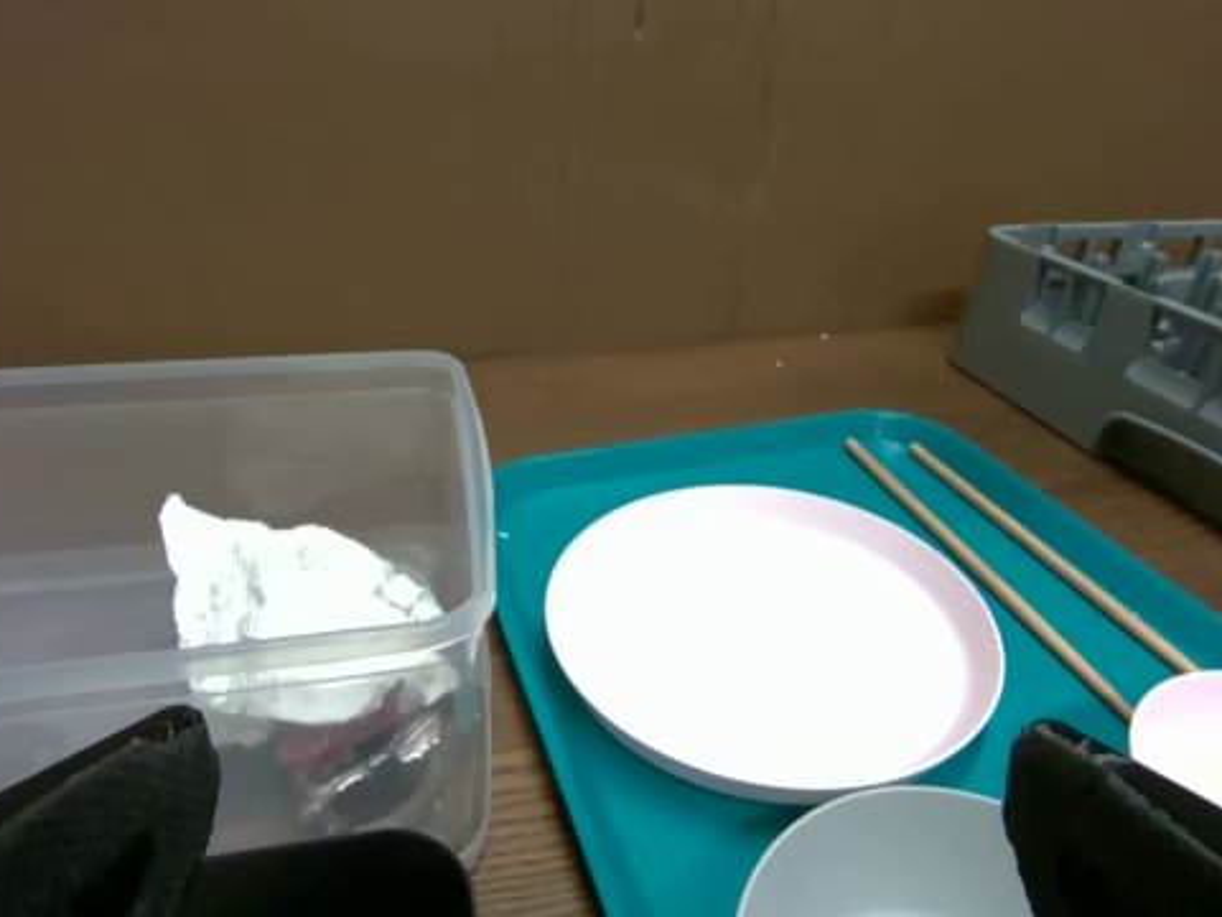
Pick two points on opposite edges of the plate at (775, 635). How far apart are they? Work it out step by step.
Physical size ≈ 18.0 cm
Opposite edges: (549, 588), (996, 700)
Apparent size = sqrt((996 - 549)^2 + (700 - 588)^2) = 461 px
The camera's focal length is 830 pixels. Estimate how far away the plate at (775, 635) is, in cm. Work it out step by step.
Distance = focal length * physical size / apparent size = 830 * 18.0 / 461 = 32.4 cm
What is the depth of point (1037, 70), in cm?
63.1
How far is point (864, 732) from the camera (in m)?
0.312
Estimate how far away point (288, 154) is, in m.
0.518
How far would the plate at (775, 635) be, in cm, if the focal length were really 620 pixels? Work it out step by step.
Distance = focal length * physical size / apparent size = 620 * 18.0 / 461 = 24.2 cm
